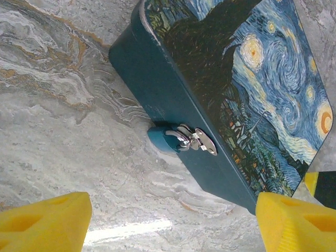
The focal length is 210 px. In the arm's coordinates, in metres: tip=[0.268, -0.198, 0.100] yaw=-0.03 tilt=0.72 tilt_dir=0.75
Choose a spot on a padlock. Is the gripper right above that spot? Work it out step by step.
Padlock: pixel (163, 140)
Spot straight below the gripper: (117, 172)
Offset right in the picture: about 0.029 m
Offset up in the picture: about 0.026 m
Picture right, in the arm's axes = (cos(yaw), sin(yaw)) = (cos(-0.03), sin(-0.03)) = (1.000, -0.030)
Picture up, in the arm's axes = (-sin(yaw), cos(yaw)) = (0.030, 1.000)
Move = offset right * picture right + offset up * picture up = 0.029 * (1.000, -0.030) + 0.026 * (0.030, 1.000) = (0.030, 0.025) m
Goal = tip + move = (0.268, -0.198) + (0.030, 0.025) = (0.298, -0.173) m
Distance to move = sqrt(0.030^2 + 0.025^2) = 0.039 m
Lined up (within 0.02 m)? 0.039 >= 0.02, so no
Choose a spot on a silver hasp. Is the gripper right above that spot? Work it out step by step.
Silver hasp: pixel (202, 140)
Spot straight below the gripper: (117, 172)
Offset right in the picture: about 0.036 m
Offset up in the picture: about 0.027 m
Picture right, in the arm's axes = (cos(yaw), sin(yaw)) = (cos(-0.03), sin(-0.03)) = (1.000, -0.030)
Picture up, in the arm's axes = (-sin(yaw), cos(yaw)) = (0.030, 1.000)
Move = offset right * picture right + offset up * picture up = 0.036 * (1.000, -0.030) + 0.027 * (0.030, 1.000) = (0.037, 0.026) m
Goal = tip + move = (0.268, -0.198) + (0.037, 0.026) = (0.305, -0.172) m
Distance to move = sqrt(0.037^2 + 0.026^2) = 0.045 m
Lined up (within 0.02 m)? 0.045 >= 0.02, so no
